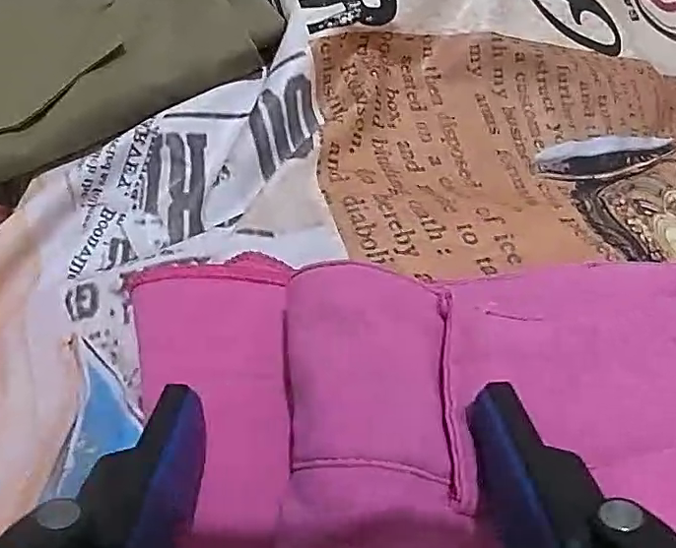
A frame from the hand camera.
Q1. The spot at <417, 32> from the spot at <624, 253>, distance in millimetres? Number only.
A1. 132

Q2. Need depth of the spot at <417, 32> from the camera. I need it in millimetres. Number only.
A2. 253

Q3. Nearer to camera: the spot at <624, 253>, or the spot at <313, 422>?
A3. spot at <313, 422>

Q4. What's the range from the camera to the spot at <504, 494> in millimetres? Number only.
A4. 95

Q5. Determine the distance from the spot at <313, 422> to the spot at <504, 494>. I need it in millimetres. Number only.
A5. 41

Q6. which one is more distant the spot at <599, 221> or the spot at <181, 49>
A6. spot at <181, 49>

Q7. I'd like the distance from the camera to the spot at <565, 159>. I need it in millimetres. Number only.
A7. 258

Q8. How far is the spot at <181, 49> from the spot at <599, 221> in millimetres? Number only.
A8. 187

